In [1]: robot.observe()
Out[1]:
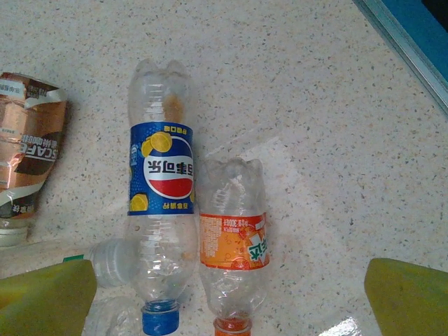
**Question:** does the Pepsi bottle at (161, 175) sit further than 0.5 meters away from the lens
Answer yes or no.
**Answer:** no

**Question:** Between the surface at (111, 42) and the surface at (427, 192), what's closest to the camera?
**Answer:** surface at (427, 192)

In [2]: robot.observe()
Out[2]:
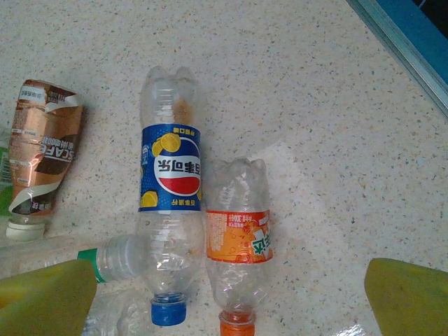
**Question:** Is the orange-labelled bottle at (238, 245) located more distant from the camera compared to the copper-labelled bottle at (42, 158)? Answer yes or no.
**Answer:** no

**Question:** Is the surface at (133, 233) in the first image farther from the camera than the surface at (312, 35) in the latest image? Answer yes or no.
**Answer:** no

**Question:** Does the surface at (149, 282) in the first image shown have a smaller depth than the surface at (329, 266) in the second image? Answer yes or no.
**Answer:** yes

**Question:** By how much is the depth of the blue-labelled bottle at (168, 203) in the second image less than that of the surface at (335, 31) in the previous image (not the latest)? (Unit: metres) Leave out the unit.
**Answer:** 0.056

